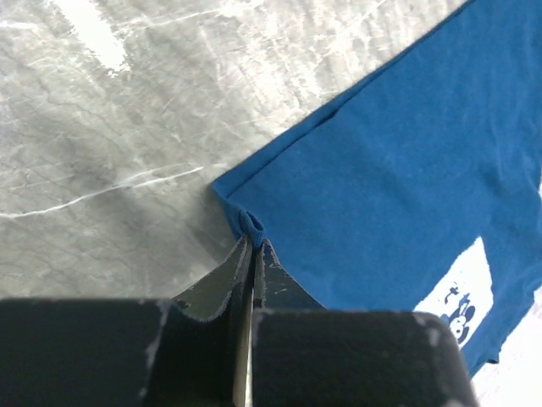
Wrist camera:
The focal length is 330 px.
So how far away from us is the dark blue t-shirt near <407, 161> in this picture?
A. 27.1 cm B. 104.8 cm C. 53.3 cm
A
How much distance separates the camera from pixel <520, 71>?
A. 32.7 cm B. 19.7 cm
A
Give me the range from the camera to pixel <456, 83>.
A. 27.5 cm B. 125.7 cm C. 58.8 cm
A
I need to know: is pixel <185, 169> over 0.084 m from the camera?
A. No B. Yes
B
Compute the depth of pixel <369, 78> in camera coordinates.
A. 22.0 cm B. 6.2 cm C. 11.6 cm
A
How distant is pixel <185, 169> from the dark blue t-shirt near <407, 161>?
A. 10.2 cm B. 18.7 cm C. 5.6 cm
B
